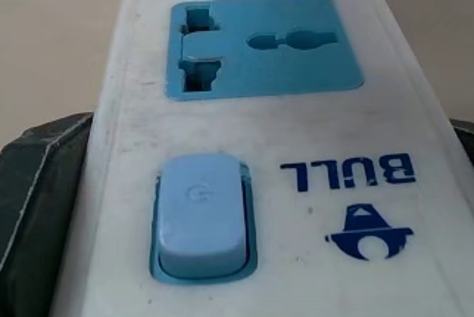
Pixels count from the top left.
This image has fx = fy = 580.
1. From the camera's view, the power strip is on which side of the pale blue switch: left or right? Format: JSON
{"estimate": "right"}
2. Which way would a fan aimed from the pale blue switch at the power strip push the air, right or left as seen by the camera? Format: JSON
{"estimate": "right"}
